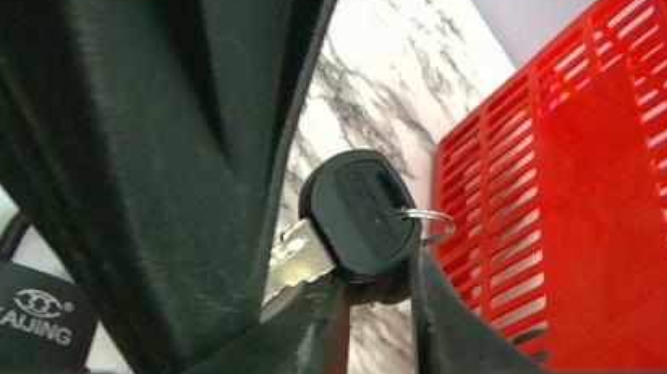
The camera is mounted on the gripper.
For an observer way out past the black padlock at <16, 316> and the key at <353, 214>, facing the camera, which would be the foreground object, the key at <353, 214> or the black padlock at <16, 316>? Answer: the black padlock
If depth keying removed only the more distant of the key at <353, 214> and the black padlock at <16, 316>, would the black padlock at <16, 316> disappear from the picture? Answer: yes
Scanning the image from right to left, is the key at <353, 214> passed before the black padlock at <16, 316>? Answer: yes
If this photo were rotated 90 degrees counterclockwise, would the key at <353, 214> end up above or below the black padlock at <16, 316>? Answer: above
